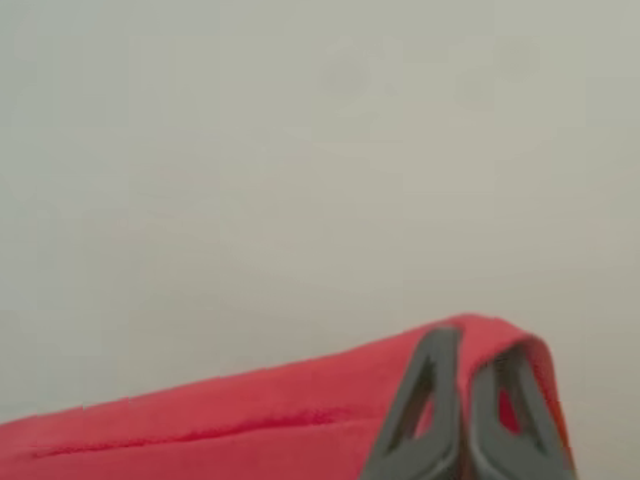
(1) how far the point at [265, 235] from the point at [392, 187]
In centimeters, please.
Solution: 7.6
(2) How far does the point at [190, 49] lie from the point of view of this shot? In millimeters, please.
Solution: 380
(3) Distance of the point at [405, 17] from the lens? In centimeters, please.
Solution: 33.5
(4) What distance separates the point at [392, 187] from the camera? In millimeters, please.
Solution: 362
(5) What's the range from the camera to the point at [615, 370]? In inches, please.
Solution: 13.7
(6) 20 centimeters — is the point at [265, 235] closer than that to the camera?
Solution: no
